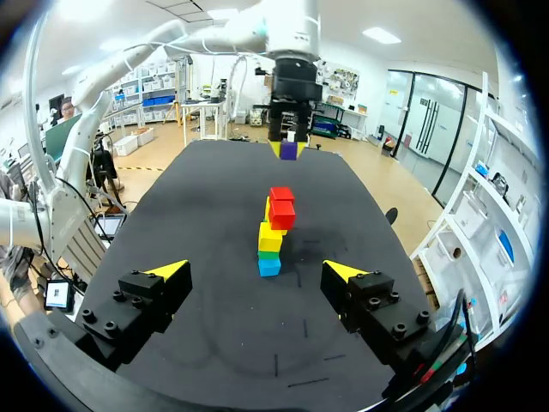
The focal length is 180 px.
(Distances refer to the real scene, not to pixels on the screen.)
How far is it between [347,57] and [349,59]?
7.9 centimetres

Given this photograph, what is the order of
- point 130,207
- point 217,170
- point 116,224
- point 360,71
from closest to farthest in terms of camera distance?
1. point 217,170
2. point 116,224
3. point 130,207
4. point 360,71

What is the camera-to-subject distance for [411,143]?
9.654 feet

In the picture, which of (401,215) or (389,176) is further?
(389,176)

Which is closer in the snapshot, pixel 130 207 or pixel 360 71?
pixel 130 207

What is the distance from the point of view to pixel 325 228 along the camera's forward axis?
39.0 centimetres

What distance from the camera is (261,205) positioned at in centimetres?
43.4

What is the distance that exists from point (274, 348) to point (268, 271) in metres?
0.13

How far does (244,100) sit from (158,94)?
220.8 cm

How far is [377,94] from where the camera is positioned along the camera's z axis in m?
3.52

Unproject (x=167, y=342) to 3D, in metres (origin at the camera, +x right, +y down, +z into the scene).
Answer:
(-0.133, 0.200, 0.168)

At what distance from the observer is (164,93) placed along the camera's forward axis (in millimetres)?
3365

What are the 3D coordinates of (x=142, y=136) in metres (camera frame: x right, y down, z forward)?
(-2.086, -1.093, 2.528)

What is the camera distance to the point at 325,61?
317.2 cm

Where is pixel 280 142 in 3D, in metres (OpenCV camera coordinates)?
(0.033, -0.106, 0.328)

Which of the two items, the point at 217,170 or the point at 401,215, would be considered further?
the point at 401,215

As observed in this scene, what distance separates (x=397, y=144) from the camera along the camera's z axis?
334.2 cm

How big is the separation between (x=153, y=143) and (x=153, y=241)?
3.09 metres

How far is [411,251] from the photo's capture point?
1.28 m

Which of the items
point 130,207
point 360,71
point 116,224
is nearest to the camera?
point 116,224

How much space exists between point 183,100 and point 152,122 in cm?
106.5

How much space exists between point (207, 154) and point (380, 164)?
134.42 inches

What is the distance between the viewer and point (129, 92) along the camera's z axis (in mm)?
3055
